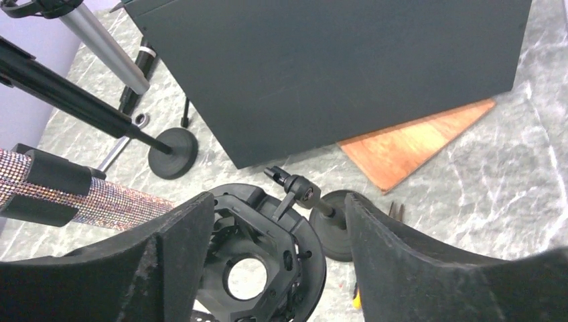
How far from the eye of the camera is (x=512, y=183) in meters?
0.410

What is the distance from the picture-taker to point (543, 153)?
410mm

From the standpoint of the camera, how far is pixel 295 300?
174 mm

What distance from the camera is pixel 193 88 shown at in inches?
15.39

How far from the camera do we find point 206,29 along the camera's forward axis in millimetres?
337

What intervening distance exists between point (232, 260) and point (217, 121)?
0.261 m

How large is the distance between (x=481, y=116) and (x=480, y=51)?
0.353 feet

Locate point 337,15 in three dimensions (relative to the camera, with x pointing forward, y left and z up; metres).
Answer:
(0.335, -0.056, 0.166)

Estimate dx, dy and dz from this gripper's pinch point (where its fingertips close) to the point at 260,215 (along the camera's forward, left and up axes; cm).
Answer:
(3.4, 1.3, -1.6)

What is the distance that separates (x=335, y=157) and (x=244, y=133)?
0.159m

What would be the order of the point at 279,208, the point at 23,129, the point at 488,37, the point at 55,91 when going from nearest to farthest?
1. the point at 279,208
2. the point at 55,91
3. the point at 488,37
4. the point at 23,129

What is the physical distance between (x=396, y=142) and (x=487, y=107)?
0.141 metres

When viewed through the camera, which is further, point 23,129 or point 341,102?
point 23,129

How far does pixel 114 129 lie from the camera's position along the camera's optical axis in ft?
1.266

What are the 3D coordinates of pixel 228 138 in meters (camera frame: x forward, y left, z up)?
(0.456, 0.095, 0.033)

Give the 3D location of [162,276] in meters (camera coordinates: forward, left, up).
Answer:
(0.087, 0.038, -0.035)

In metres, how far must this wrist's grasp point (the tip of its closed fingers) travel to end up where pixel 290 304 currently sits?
0.069

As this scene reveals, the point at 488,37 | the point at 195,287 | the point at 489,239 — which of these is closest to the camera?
the point at 195,287

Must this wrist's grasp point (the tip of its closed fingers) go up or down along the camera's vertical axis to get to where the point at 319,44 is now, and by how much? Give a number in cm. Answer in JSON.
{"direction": "up", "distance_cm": 16.0}

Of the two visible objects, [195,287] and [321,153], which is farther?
[321,153]

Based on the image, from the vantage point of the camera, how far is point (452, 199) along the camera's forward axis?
425 millimetres

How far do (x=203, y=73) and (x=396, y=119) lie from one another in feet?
0.955

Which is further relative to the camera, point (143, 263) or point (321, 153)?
point (321, 153)

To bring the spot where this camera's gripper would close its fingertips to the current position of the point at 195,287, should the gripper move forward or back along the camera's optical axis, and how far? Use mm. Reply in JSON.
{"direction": "back", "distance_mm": 32}

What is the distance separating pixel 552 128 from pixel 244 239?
0.476m

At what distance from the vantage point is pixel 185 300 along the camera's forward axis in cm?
10.5

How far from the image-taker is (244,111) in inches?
16.59
